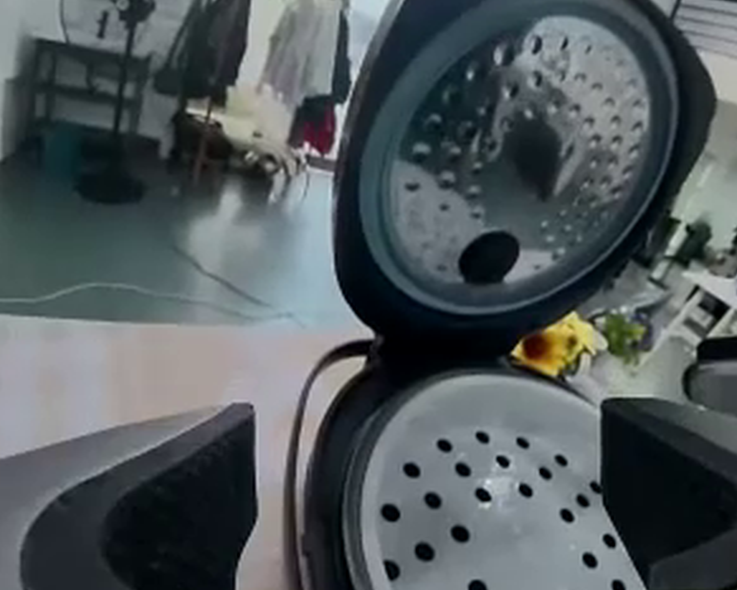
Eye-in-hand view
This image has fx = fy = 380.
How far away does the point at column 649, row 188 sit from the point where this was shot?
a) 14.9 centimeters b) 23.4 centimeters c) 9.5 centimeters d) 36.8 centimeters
b
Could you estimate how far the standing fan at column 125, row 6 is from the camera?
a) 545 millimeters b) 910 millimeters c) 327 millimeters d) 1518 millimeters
d
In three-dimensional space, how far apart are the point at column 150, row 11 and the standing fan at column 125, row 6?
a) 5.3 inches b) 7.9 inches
a
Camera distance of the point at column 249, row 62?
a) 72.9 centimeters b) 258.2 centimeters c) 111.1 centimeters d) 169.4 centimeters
b
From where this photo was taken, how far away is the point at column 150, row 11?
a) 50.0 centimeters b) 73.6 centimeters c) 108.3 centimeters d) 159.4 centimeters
d
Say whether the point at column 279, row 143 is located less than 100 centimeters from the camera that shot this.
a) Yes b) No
b
